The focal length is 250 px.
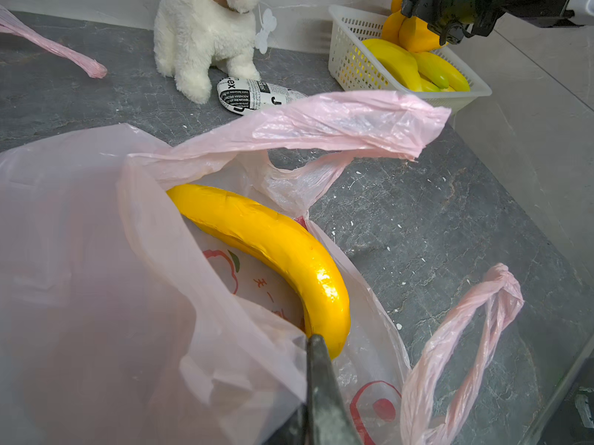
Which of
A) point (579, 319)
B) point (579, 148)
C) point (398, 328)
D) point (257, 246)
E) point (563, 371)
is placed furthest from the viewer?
point (579, 148)

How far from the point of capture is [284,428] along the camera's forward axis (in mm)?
61

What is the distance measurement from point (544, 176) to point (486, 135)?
0.156m

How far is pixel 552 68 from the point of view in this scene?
487 millimetres

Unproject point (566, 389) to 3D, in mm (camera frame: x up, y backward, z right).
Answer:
(-212, -328, 366)

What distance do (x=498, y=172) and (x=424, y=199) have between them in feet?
1.136

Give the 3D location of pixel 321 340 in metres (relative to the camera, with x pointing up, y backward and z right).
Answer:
(-0.036, -0.082, 0.008)

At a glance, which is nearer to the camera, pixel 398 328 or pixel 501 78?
pixel 398 328

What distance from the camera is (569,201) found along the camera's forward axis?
19.91 inches

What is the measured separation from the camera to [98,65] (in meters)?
0.327

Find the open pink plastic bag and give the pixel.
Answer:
(48, 250)

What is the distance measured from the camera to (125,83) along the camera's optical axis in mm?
350

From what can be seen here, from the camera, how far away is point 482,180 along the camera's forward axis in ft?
1.761

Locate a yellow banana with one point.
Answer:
[272,239]

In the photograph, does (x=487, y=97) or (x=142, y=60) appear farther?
(x=487, y=97)

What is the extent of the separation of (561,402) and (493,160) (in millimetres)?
501

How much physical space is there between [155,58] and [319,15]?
0.382 meters

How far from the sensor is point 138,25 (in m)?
0.435

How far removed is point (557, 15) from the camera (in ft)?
0.808
